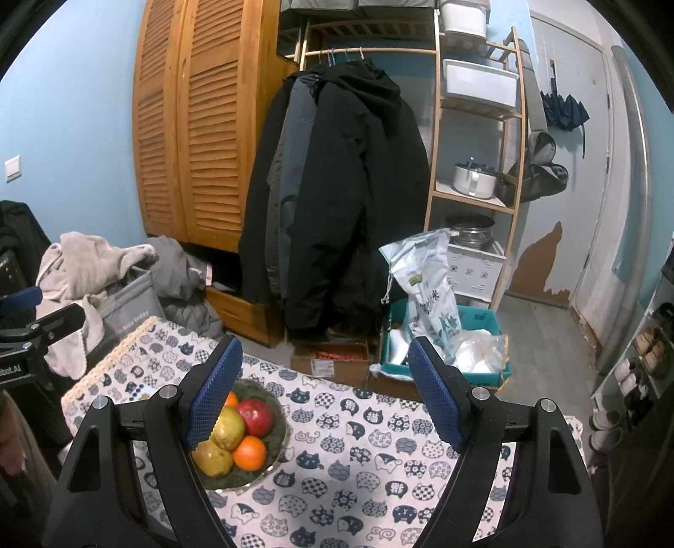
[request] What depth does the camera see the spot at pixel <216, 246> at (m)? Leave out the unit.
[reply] 0.914
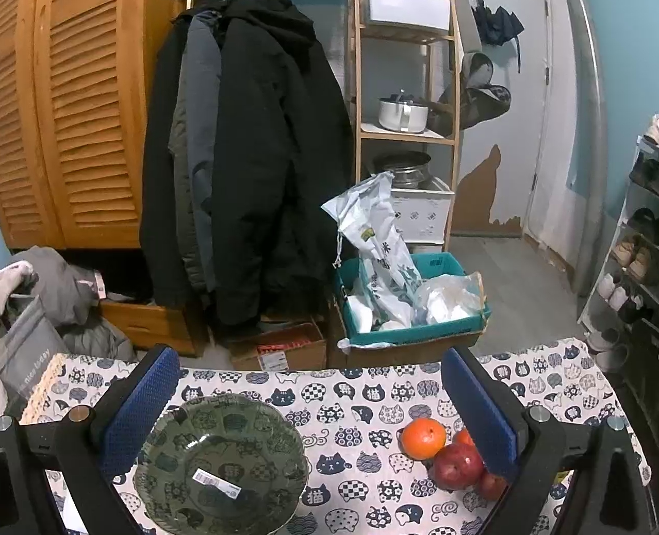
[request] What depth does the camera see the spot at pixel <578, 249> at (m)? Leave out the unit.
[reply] 1.423
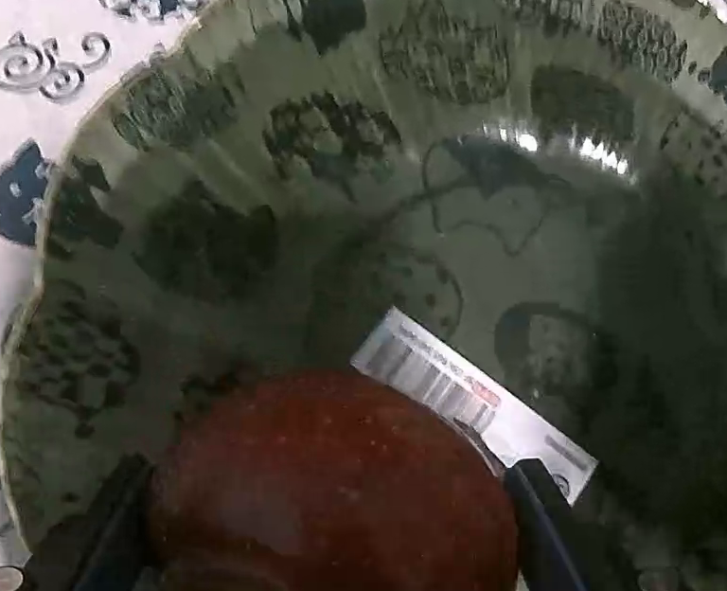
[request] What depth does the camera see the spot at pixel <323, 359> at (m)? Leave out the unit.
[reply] 0.154
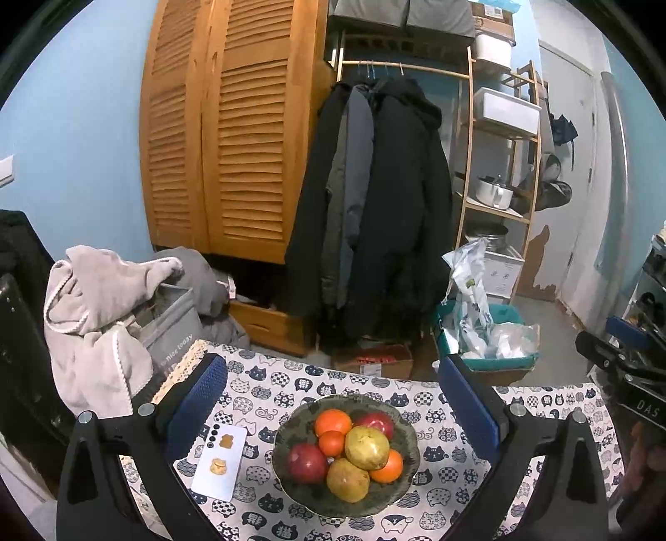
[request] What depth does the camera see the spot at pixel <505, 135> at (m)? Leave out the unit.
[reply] 0.748
